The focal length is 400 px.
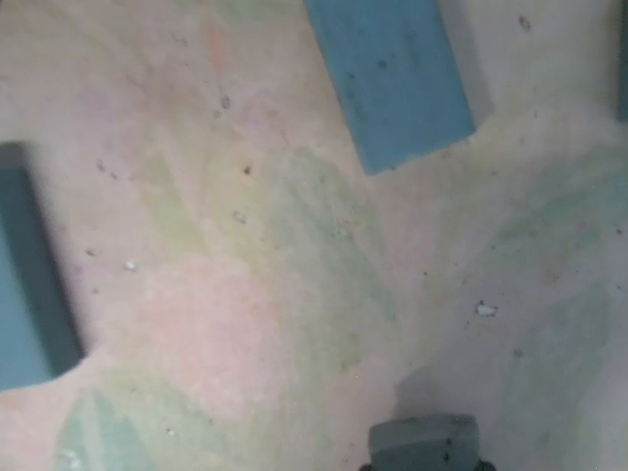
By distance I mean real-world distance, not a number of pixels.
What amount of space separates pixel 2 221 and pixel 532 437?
129mm

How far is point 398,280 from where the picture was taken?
0.311ft

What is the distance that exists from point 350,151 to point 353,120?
0.035 feet

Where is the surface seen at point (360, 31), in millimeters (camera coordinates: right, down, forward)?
(10, -37, 80)

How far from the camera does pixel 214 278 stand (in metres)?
0.104

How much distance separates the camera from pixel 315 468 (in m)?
0.106

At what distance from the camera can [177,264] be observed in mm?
105

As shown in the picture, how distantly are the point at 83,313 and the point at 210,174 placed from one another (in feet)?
0.145

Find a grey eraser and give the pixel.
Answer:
(422, 438)

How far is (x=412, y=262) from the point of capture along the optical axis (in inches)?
3.69

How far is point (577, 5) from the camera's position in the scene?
78 mm

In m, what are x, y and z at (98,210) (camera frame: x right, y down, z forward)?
(-0.046, -0.005, 0.107)

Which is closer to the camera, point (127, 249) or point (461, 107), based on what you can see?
point (461, 107)

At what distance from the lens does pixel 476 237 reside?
0.294ft

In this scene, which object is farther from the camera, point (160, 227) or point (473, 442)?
point (160, 227)

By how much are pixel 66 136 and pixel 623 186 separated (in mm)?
127

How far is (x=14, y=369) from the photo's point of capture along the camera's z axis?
105mm
